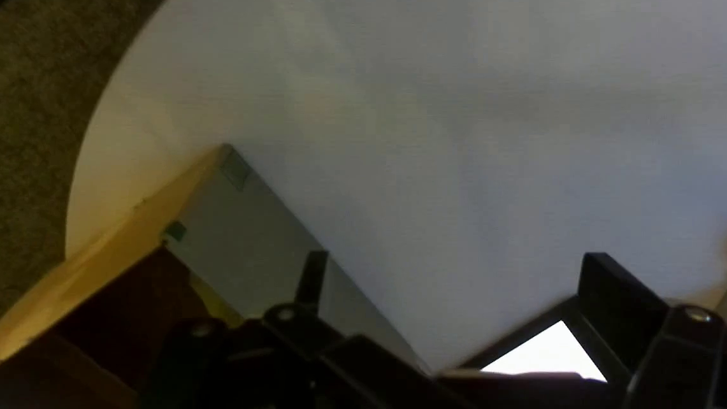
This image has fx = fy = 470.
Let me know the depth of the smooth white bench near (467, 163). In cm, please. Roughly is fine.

66 cm

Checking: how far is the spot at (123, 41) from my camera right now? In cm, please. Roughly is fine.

134 cm

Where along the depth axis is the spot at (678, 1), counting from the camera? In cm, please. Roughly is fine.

58 cm

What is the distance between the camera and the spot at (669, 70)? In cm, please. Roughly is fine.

62 cm

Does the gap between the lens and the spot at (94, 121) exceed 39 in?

No

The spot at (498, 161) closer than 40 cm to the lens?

No

